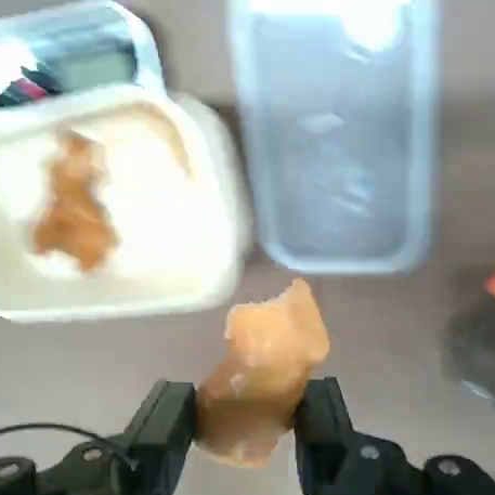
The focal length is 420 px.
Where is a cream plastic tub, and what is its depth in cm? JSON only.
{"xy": [185, 228], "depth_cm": 28.1}
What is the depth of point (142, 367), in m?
0.41
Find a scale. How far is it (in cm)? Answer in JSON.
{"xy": [14, 62], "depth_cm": 28.0}
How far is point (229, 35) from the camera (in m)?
0.26
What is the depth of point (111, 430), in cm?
46.7
